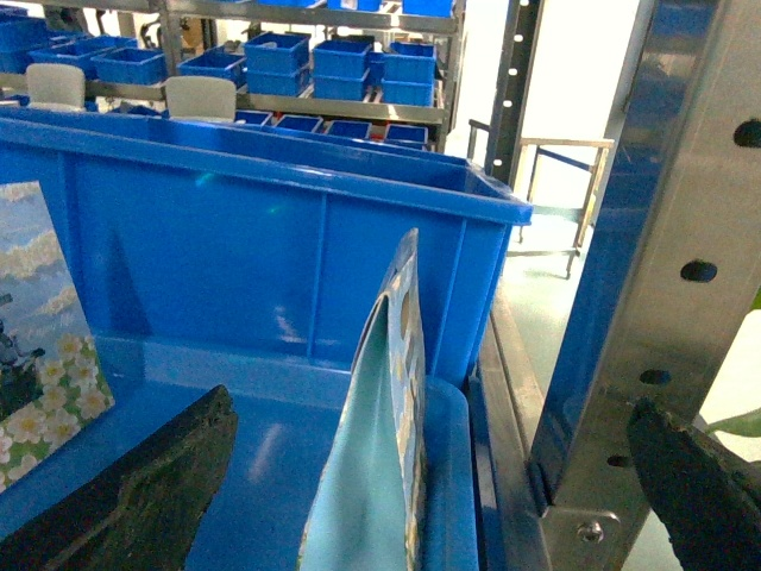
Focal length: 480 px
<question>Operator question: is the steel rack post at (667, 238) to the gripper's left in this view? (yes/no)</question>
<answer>No</answer>
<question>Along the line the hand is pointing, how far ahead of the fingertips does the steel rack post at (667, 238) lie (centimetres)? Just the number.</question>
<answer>8.5</answer>
